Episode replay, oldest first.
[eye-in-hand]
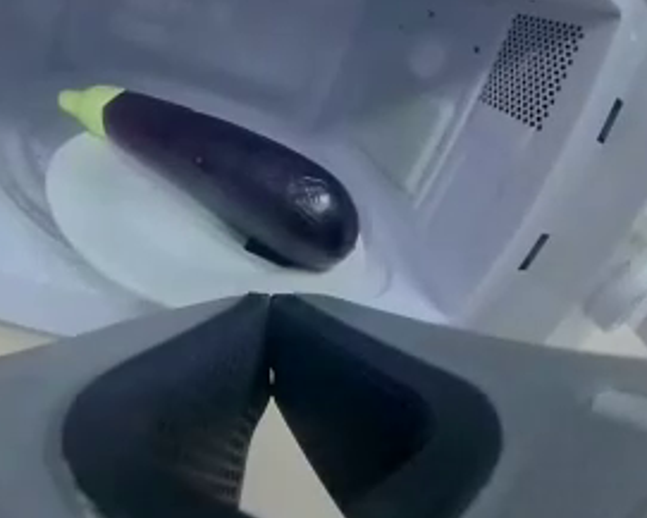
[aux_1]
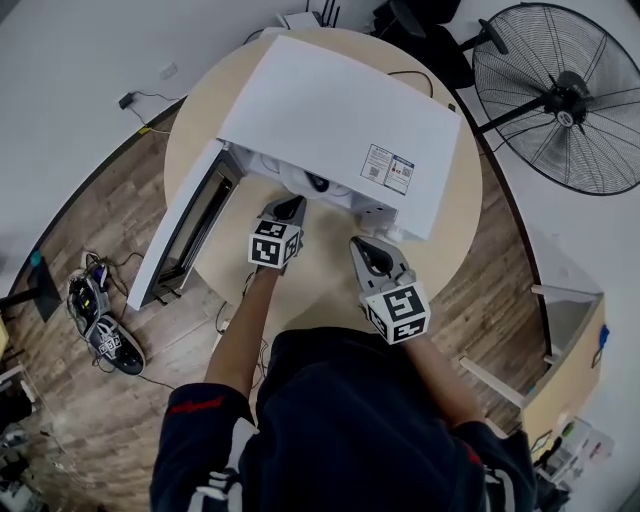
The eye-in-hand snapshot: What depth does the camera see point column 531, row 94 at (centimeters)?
16.8
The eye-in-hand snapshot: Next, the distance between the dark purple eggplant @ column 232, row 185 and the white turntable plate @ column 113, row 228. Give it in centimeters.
5.3
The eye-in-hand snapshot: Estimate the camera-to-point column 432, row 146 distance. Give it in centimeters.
22.9
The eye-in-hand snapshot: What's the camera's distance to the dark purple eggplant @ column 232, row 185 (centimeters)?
13.8
